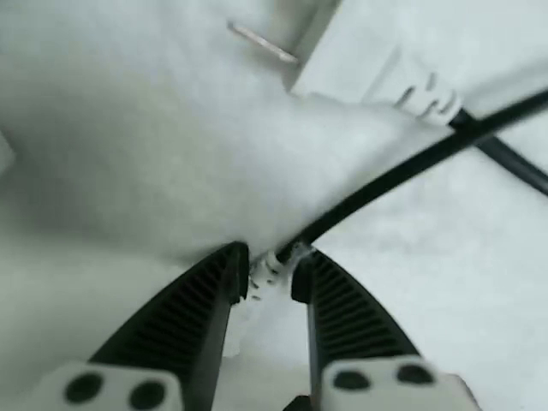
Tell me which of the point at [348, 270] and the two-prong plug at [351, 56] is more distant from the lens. The point at [348, 270]
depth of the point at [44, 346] 6.0 inches
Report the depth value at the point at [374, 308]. 3.9 inches
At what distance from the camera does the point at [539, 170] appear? 4.1 inches
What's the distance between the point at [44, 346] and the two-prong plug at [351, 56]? 6.0 inches
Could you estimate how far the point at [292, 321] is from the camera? 5.8 inches
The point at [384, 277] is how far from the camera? 5.3 inches
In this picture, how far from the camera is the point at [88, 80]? 3.5 inches
